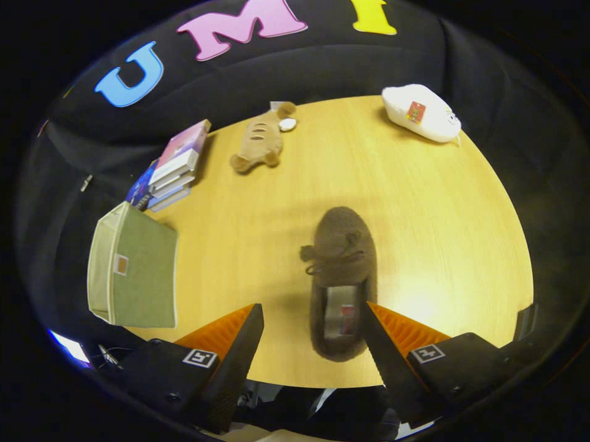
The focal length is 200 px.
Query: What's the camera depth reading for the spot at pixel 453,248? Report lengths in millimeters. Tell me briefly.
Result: Maybe 240 mm.
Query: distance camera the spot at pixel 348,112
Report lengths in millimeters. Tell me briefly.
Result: 479 mm.
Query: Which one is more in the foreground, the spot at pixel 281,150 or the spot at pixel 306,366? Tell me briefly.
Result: The spot at pixel 306,366 is closer.
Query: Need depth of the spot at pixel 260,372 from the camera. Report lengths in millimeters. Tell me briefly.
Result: The depth is 250 mm.
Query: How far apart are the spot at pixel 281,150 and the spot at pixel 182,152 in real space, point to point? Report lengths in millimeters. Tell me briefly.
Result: Around 277 mm, point to point.
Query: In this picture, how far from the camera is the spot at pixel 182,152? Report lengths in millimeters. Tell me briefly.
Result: 463 mm.
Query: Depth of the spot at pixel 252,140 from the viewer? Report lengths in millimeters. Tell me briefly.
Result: 423 mm.
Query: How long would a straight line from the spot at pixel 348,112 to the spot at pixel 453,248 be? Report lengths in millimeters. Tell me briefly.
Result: I'd say 480 mm.
